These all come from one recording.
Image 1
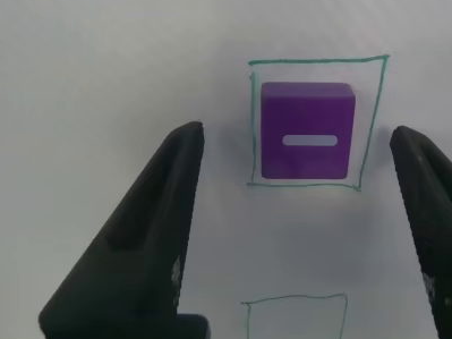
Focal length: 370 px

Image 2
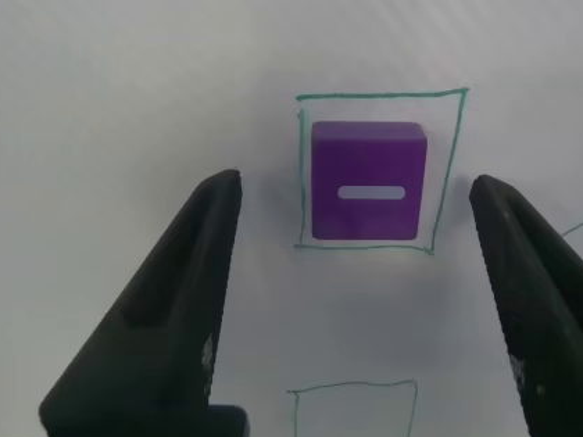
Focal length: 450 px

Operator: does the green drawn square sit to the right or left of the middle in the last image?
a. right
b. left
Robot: a
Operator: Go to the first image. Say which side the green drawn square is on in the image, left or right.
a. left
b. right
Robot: b
